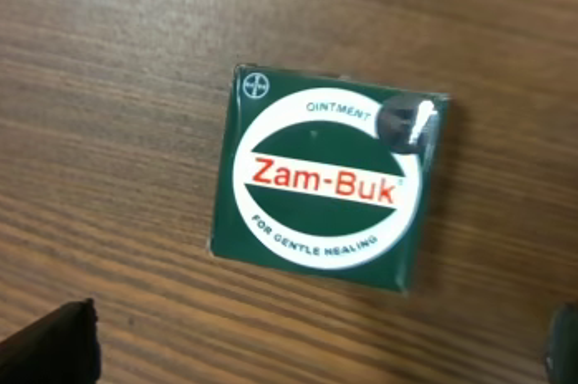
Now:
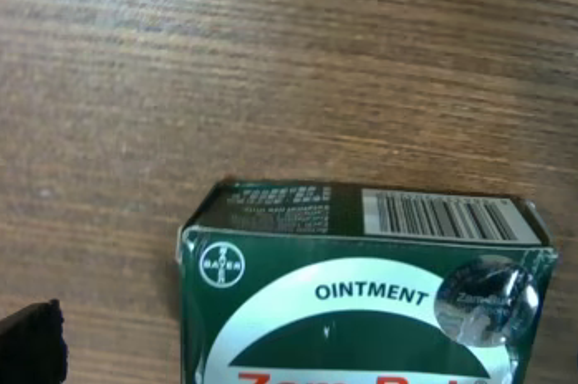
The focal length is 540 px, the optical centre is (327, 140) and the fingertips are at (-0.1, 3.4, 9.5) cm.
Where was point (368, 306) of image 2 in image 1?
[336, 119]
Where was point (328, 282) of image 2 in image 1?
[315, 101]
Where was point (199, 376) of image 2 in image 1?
[231, 153]
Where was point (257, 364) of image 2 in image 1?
[267, 152]
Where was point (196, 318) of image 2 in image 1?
[236, 116]
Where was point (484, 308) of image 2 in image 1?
[404, 127]
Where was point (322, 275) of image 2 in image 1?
[311, 96]
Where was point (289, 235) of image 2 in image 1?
[292, 67]
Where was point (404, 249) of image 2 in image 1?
[360, 85]
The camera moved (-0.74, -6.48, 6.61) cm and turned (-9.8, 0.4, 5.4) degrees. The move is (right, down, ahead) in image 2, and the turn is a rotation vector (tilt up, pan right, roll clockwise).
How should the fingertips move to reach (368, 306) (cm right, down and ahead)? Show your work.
In image 1: (336, 119)
Lens distortion: small
Without the rotation = (336, 119) rotated by (9.8, -0.4, -5.4) degrees = (326, 24)
Parallax in y = 24 - 306 = -282 px
Pixels from centre = 24 - 140 = -116 px
Depth = (focal length × move down - pixels from centre × move ahead) / parallax = (540 × (-6.48) - (-116) × 6.61) / (-282) = (-3499.2 - (-766.76)) / (-282) = -2732.44 / (-282) = 9.7 cm
Right of the camera = (x - centre x) × depth / focal length = (368 - 327) × 9.7 / 540 = 0.7 cm
Down from the camera = (y - centre y) × depth / focal length = (306 - 140) × 9.7 / 540 = 3.0 cm
Offset = (right, down, depth) - fingertips = (0.7, 3.0, 9.7) - (-0.1, 3.4, 9.5) = (0.8, -0.4, 0.2) cm
Between the fingers? yes
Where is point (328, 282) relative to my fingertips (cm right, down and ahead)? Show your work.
In image 1: (315, 101)
Lens distortion: small
Without the rotation = (315, 101) rotated by (9.8, -0.4, -5.4) degrees = (303, 8)
Parallax in y = 8 - 282 = -274 px
Pixels from centre = 8 - 140 = -132 px
Depth = (focal length × move down - pixels from centre × move ahead) / parallax = (540 × (-6.48) - (-132) × 6.61) / (-274) = (-3499.2 - (-872.52)) / (-274) = -2626.68 / (-274) = 9.6 cm
Right of the camera = (x - centre x) × depth / focal length = (328 - 327) × 9.6 / 540 = 0.0 cm
Down from the camera = (y - centre y) × depth / focal length = (282 - 140) × 9.6 / 540 = 2.5 cm
Offset = (right, down, depth) - fingertips = (0.0, 2.5, 9.6) - (-0.1, 3.4, 9.5) = (0.1, -0.9, 0.1) cm
Between the fingers? yes
